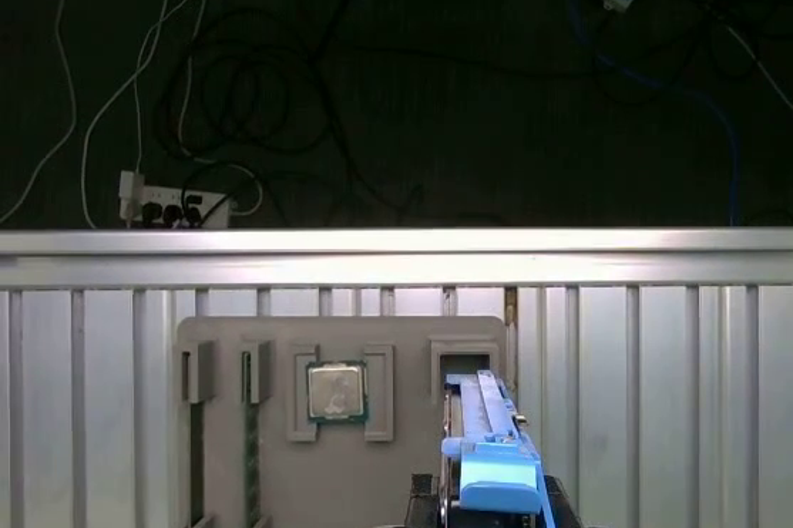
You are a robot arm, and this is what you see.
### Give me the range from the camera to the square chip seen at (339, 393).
~34.2 cm.

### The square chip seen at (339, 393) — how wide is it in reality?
~3.6 cm.

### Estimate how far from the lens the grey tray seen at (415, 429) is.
~35.4 cm.

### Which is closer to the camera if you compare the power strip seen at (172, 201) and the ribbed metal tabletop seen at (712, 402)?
The ribbed metal tabletop.

